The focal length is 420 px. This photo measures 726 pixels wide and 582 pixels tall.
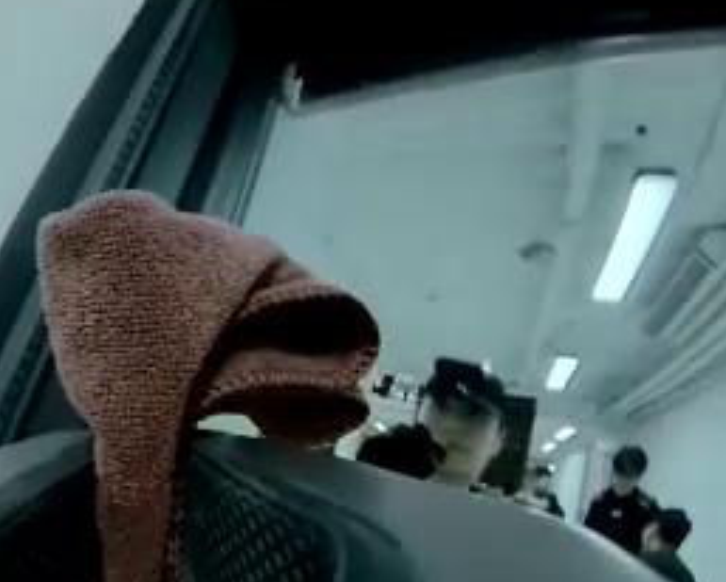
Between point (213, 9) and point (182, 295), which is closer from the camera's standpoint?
point (182, 295)

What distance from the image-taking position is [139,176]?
0.330m

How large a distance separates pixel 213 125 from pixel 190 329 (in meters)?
0.413

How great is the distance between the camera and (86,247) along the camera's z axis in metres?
0.075

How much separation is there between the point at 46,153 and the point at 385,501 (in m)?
0.356

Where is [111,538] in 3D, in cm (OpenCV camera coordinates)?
(-4.9, 5.7, 7.7)

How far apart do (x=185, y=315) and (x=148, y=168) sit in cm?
31.7

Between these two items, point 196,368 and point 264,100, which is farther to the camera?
point 264,100

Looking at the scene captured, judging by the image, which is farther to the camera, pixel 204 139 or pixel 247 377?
pixel 204 139

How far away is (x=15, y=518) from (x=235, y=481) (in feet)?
0.135

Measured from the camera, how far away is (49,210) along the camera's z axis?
273 mm

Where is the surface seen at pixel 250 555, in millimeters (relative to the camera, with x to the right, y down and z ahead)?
(-17, 51, 77)

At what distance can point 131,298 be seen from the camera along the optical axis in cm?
7.8

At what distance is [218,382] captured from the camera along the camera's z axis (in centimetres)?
9.4

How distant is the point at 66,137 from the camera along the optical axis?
0.936 ft

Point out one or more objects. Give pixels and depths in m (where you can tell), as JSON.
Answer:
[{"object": "glass", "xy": [577, 250]}, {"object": "cloth", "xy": [153, 363], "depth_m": 0.080}]

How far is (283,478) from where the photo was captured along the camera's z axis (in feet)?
0.255

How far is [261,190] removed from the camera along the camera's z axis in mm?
551
